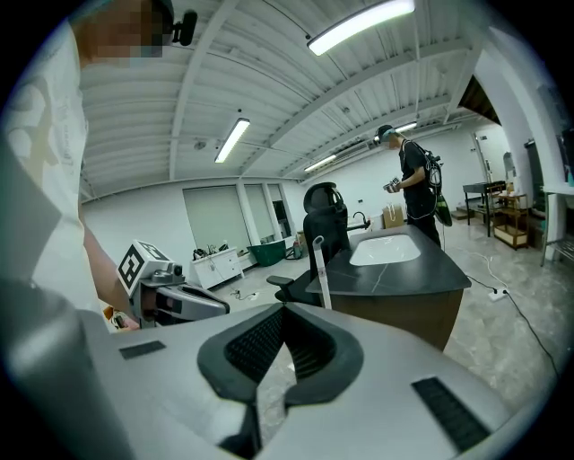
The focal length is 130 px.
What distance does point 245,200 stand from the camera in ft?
12.614

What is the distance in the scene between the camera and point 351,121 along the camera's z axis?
2.529 metres

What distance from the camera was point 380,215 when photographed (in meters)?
3.627

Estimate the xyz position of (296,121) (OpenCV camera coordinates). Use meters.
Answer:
(0.189, -2.138, 2.133)

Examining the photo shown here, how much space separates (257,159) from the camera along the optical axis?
3073 mm

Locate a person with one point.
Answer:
(415, 189)

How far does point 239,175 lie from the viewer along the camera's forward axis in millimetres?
3606

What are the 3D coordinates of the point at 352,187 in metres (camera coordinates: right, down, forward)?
(2.461, -1.746, 4.573)

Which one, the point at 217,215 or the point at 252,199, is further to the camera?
the point at 252,199

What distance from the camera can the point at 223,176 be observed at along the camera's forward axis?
3.278 m

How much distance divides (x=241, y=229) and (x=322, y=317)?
3.903 m

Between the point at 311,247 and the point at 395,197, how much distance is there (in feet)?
15.560

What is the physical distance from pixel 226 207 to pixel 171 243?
1675mm

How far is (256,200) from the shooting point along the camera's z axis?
4.269 metres

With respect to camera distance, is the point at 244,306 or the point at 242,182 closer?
the point at 244,306

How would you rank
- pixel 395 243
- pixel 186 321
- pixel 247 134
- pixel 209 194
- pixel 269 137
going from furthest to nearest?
pixel 209 194
pixel 269 137
pixel 247 134
pixel 395 243
pixel 186 321

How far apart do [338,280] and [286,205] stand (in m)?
4.623

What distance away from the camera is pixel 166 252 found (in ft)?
7.667
